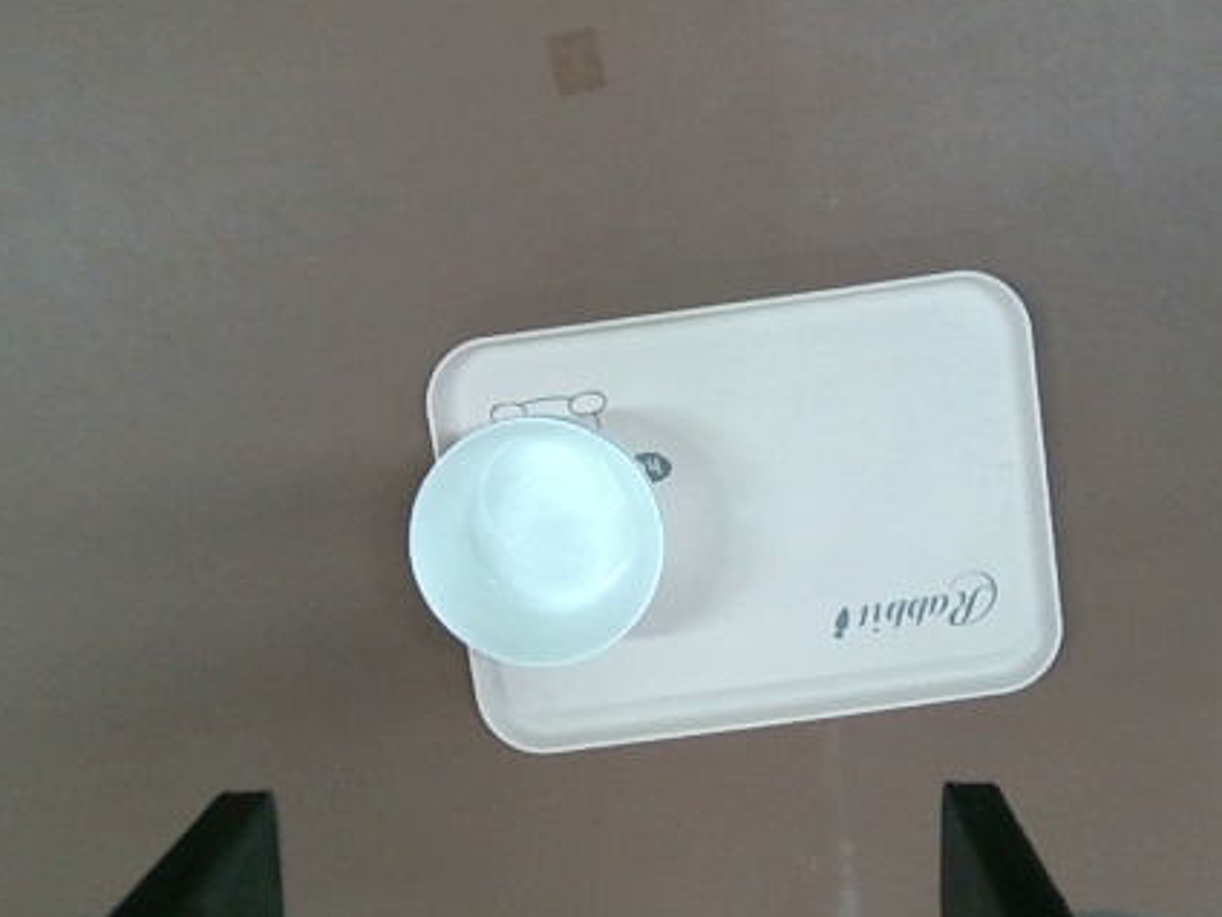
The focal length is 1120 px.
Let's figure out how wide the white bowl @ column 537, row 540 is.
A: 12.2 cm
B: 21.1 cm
A
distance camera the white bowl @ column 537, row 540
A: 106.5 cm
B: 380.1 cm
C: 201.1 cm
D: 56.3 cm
D
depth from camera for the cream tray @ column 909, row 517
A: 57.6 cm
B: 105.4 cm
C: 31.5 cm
A
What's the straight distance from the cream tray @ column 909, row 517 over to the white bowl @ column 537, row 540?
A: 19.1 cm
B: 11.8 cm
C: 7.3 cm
A
